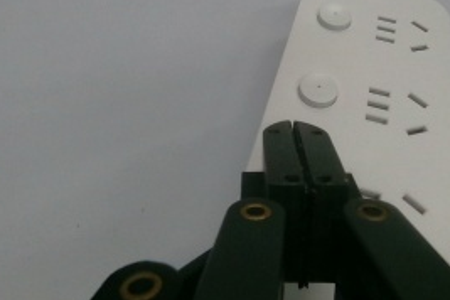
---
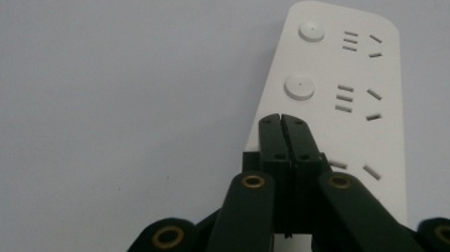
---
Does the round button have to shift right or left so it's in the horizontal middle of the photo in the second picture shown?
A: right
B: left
B
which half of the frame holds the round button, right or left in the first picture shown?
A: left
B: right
B
